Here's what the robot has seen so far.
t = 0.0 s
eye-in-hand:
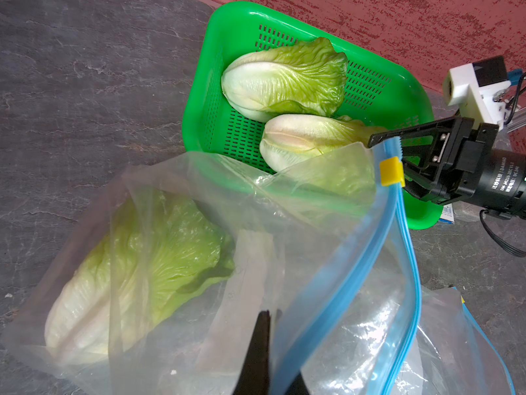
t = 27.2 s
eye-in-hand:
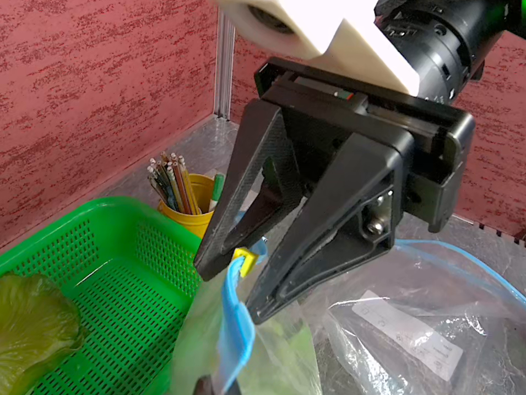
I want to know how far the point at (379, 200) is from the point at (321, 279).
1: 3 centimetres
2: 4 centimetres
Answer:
2
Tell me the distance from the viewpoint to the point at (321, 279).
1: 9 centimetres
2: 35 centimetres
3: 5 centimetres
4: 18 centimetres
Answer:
4
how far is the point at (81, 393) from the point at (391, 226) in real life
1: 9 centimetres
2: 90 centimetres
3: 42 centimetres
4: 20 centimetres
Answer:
3
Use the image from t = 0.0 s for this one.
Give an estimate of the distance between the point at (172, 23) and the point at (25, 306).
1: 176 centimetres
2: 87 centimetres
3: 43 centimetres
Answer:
3
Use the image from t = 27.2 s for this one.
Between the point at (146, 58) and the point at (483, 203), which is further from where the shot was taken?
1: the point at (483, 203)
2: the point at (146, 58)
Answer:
1
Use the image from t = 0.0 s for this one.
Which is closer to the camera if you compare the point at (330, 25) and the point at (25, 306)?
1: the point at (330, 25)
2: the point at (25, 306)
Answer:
2
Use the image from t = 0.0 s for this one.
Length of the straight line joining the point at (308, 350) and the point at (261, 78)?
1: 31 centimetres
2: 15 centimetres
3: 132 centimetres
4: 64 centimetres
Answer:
1
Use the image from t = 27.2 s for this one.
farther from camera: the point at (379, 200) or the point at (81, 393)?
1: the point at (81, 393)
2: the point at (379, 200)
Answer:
1
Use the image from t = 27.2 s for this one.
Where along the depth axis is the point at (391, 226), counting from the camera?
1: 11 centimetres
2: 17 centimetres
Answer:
2
